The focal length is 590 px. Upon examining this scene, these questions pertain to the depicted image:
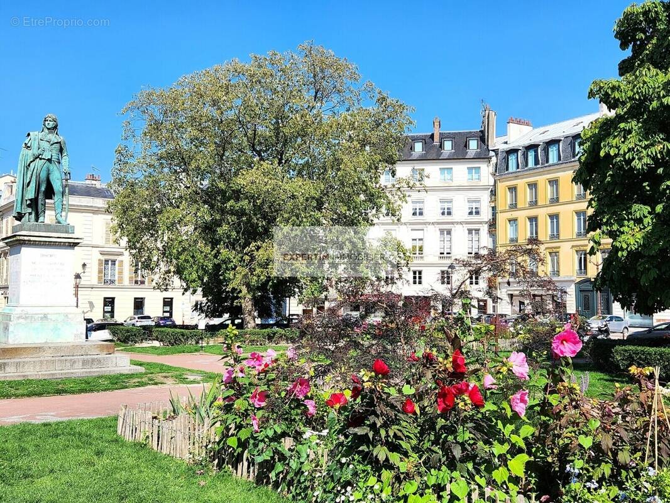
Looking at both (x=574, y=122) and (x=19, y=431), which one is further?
(x=574, y=122)

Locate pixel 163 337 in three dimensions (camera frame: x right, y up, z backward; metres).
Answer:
(-8.33, -4.20, -28.67)

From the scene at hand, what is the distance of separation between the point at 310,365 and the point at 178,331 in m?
22.5

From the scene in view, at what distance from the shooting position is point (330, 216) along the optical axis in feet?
90.0

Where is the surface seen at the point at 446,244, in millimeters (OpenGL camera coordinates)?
(11294, 668, -59656)

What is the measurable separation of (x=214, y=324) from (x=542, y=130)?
36241 mm

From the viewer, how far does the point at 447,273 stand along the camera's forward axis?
1438 centimetres

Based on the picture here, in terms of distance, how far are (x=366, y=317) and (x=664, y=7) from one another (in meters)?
14.9

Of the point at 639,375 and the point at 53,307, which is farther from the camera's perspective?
the point at 53,307

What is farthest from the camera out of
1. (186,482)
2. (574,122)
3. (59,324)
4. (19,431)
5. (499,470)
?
(574,122)

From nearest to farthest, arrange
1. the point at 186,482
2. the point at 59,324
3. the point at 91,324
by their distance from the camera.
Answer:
1. the point at 186,482
2. the point at 59,324
3. the point at 91,324

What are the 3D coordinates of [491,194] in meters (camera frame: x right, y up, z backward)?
(15.46, 5.63, -58.34)

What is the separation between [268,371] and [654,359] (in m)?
12.3

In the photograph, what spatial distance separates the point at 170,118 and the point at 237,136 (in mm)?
3269

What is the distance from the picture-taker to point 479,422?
4.39m

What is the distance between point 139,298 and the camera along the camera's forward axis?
5816 cm

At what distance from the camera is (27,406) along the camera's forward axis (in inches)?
411

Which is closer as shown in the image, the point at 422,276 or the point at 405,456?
the point at 405,456

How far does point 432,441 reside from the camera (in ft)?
14.8

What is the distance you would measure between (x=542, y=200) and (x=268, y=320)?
27.9 metres

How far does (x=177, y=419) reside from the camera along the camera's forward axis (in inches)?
275

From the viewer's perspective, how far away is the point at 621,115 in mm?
16438

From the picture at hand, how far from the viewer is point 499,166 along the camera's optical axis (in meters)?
56.2
